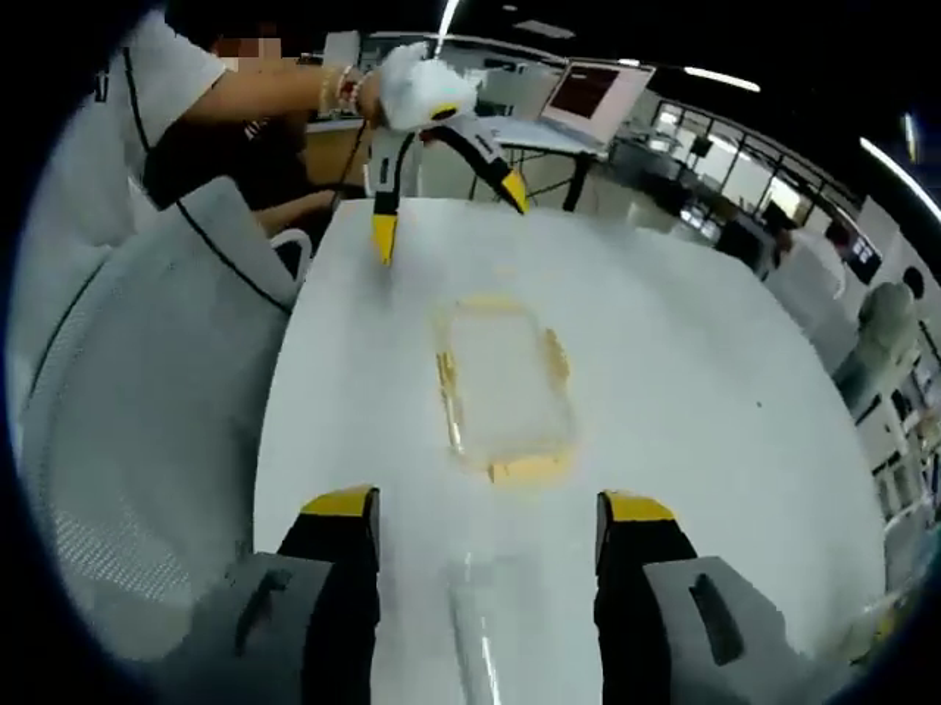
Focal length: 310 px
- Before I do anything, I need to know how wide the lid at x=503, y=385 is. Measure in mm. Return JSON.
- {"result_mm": 118}
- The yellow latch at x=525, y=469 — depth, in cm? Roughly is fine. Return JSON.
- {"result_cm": 23}
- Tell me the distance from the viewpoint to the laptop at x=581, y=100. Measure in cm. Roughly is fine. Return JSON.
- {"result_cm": 53}
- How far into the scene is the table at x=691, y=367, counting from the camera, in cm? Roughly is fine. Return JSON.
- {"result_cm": 34}
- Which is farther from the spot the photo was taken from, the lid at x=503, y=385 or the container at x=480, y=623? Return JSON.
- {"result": "lid"}
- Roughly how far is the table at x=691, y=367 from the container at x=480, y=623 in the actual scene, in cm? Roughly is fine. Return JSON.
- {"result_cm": 38}
